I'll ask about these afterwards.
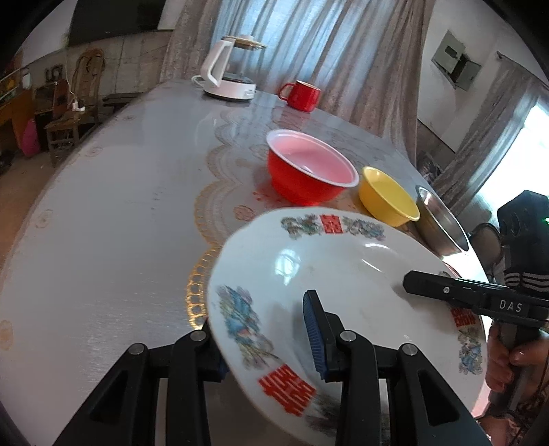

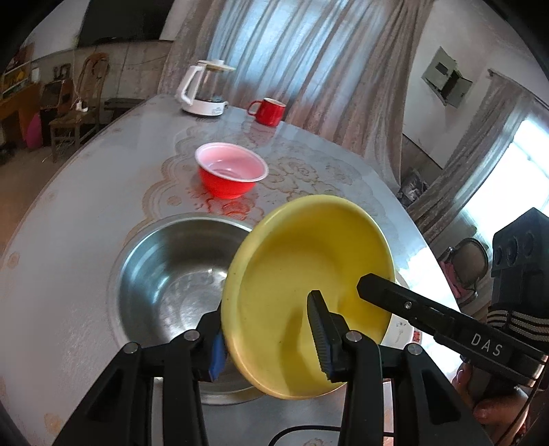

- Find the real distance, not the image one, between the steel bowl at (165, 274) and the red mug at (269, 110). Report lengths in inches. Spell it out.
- Twenty-four inches
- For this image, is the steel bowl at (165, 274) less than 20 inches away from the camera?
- Yes
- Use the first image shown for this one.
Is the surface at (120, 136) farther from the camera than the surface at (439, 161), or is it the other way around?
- The surface at (439, 161)
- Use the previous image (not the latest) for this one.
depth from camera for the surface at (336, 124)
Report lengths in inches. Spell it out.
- Twenty-three inches
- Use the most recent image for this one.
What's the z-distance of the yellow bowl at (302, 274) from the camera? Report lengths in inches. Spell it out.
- Five inches
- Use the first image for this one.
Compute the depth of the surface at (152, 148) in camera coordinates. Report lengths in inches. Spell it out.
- Nine inches
